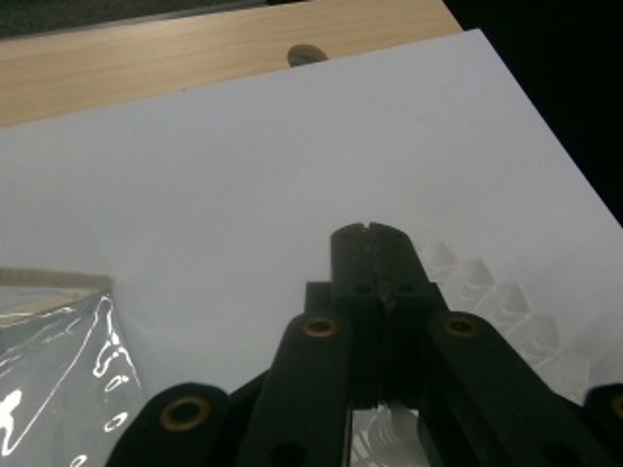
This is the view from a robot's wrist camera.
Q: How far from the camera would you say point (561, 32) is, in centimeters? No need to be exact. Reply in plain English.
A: The z-distance from the camera to point (561, 32) is 66 cm.
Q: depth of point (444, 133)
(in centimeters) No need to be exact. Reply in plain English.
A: Point (444, 133) is at a depth of 46 cm.
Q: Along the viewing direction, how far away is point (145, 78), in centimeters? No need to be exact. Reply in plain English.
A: Seen from the camera, point (145, 78) lies at a depth of 41 cm.
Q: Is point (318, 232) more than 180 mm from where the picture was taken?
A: Yep
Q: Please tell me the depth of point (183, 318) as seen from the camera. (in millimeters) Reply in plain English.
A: The estimated depth of point (183, 318) from the camera is 320 mm.
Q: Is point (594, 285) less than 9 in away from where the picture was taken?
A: Nope
